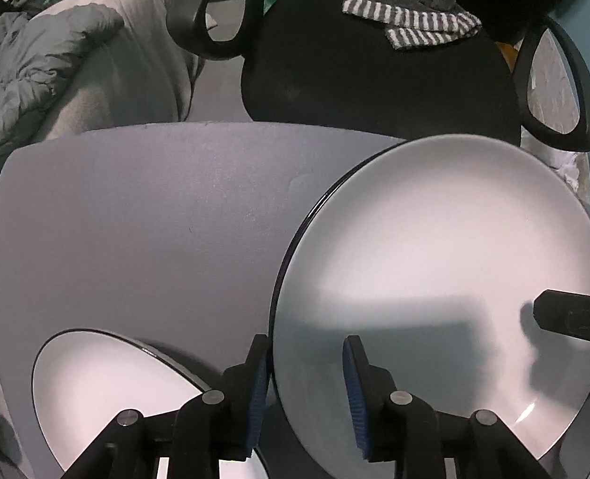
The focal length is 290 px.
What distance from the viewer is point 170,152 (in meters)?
0.136

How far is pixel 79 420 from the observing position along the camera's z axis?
13.0 centimetres

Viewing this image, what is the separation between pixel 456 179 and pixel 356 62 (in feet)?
1.097

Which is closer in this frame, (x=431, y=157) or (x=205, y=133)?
(x=431, y=157)

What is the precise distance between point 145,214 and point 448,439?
156 mm

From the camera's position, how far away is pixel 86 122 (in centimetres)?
53.8

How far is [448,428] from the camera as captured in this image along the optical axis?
0.059 metres

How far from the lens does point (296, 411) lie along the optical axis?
109 mm

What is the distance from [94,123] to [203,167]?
2.271ft

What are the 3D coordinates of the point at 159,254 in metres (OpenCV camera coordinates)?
(-0.067, 0.006, 0.133)

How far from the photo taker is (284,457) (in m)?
0.126

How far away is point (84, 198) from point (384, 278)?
0.560ft

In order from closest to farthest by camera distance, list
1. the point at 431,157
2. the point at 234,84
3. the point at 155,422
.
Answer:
the point at 155,422 < the point at 431,157 < the point at 234,84

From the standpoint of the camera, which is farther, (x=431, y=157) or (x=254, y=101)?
(x=254, y=101)

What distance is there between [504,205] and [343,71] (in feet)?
1.074

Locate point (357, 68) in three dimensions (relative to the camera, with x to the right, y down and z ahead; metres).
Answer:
(0.085, -0.246, 0.356)

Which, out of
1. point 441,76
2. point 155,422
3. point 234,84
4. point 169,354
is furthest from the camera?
point 234,84

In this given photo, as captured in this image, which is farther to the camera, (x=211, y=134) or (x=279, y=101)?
(x=279, y=101)

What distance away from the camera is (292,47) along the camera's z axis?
1.181 feet

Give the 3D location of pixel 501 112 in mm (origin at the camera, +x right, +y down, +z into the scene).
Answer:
(310, -206, 331)

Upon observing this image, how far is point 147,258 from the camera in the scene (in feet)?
0.439

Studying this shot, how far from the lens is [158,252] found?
0.438 feet

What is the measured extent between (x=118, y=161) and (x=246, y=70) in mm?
299
